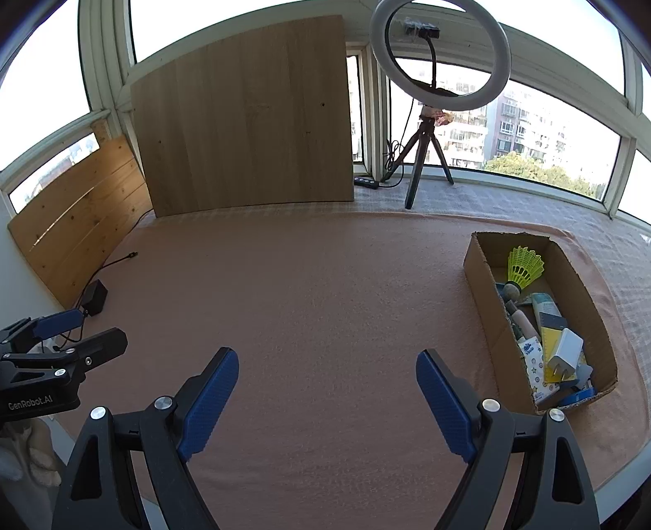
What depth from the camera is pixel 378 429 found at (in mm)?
210

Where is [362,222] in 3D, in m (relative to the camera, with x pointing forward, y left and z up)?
(0.464, -0.068, 0.078)

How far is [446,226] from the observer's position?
436 millimetres

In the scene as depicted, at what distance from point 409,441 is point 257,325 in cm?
23.0

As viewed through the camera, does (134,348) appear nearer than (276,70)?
Yes

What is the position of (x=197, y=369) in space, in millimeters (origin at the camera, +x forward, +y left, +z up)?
(276, 162, -130)

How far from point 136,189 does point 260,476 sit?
80.1cm

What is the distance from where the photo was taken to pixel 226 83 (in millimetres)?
412

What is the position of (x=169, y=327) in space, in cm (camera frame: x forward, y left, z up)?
(32.9, 23.7, -9.1)

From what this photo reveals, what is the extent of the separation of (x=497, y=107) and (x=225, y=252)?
734 mm

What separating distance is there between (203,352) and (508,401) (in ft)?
1.204

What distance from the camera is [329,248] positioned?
16.45 inches

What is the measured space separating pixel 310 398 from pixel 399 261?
238 millimetres

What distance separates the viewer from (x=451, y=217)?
455mm

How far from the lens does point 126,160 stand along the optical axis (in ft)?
1.796

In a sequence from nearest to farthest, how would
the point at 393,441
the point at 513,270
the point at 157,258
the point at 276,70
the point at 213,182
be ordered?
1. the point at 393,441
2. the point at 513,270
3. the point at 276,70
4. the point at 157,258
5. the point at 213,182

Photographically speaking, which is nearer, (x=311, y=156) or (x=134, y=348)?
(x=134, y=348)

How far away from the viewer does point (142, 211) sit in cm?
63.4

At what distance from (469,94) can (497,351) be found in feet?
1.369

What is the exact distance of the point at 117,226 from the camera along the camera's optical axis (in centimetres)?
54.0

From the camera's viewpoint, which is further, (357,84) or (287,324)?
(357,84)

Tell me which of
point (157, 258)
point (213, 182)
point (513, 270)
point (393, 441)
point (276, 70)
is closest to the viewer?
point (393, 441)

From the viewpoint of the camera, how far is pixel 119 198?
540mm
